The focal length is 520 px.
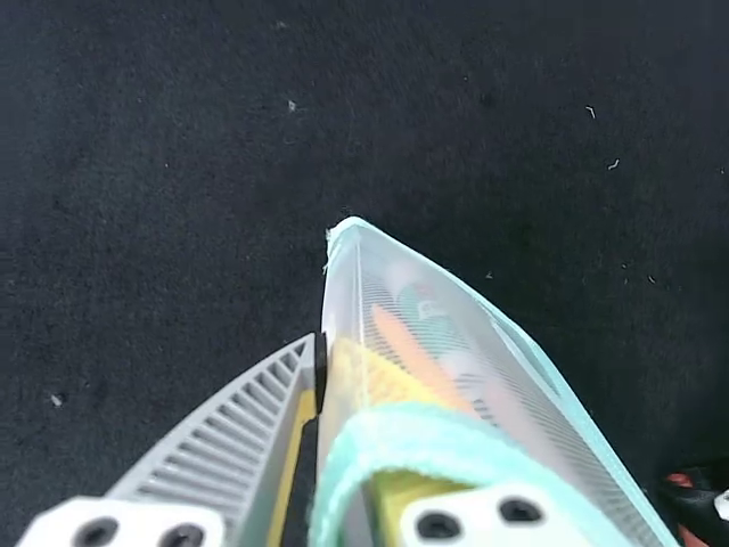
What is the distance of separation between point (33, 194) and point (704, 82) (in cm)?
26.9

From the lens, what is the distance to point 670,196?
218 millimetres

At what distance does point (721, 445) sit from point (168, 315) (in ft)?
0.797

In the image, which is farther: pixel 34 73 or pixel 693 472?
pixel 693 472

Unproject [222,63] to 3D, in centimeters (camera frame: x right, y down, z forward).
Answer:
(-4.8, -7.6, 19.4)

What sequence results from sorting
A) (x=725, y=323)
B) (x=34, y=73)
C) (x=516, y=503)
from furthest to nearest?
(x=725, y=323) → (x=34, y=73) → (x=516, y=503)

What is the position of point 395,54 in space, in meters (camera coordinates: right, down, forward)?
(0.017, -0.082, 0.201)

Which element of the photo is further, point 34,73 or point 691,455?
point 691,455

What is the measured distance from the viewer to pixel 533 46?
0.207m

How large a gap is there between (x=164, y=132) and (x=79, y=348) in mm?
86

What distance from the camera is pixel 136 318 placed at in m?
0.196

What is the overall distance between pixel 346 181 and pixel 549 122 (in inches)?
3.37

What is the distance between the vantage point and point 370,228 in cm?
19.9

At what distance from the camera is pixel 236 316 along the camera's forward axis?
0.200m

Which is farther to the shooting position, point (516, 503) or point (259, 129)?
point (259, 129)

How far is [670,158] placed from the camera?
217mm

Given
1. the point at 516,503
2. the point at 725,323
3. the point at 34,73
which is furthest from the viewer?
the point at 725,323

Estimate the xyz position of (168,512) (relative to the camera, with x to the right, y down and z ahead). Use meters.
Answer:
(-0.025, 0.034, 0.071)

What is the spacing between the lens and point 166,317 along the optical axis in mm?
197

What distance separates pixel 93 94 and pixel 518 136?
162 mm

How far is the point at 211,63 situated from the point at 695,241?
210mm

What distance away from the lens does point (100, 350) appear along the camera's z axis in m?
0.195

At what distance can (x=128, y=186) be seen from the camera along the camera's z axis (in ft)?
0.633
